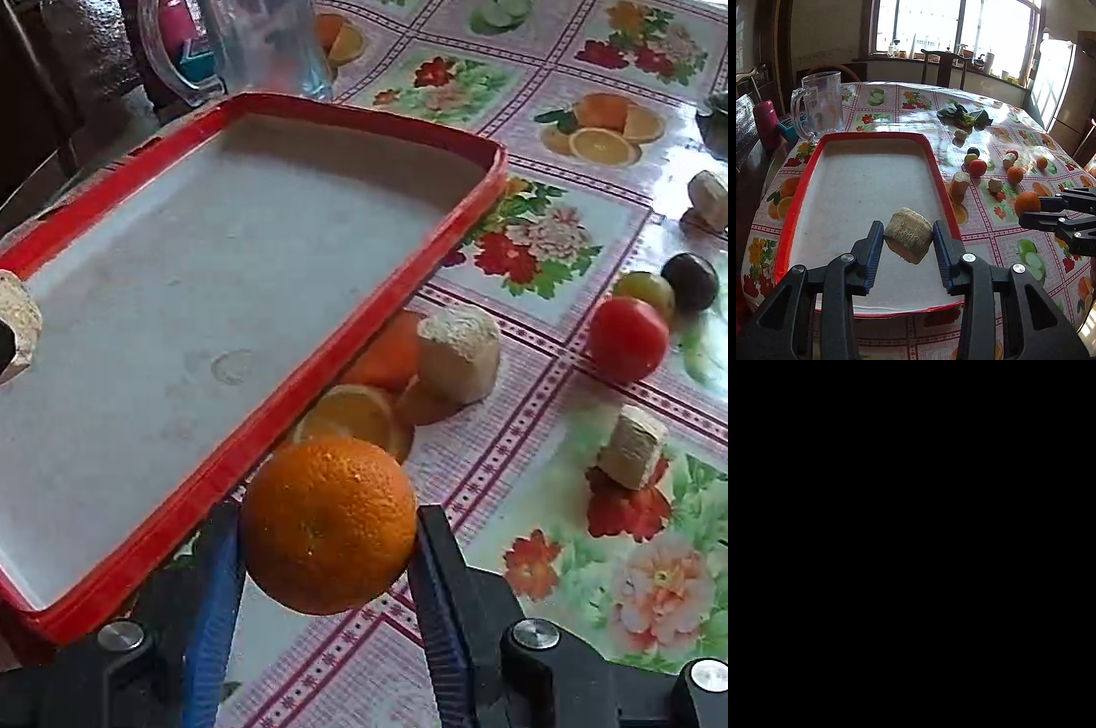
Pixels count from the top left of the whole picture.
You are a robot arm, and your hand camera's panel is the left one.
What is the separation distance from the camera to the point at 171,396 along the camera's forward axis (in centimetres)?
24.8

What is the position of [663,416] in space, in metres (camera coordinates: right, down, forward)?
(0.115, 0.020, 0.212)

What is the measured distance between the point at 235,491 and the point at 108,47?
29.22 inches

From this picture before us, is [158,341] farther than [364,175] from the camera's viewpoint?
No

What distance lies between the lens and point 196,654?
2.85 inches

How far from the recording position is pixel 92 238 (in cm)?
33.3

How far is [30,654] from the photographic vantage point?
0.579 ft

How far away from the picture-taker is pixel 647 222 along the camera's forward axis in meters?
0.284

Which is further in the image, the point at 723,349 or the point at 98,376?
the point at 98,376

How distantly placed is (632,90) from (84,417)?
396mm

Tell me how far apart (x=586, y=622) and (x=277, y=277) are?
0.206 meters

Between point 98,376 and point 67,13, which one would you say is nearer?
point 98,376

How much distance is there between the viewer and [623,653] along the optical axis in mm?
158

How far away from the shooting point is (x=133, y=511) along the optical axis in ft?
0.696

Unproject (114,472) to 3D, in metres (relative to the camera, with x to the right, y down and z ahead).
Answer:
(-0.100, 0.044, 0.226)

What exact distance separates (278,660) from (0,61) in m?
1.260

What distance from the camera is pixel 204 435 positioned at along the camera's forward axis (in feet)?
0.763
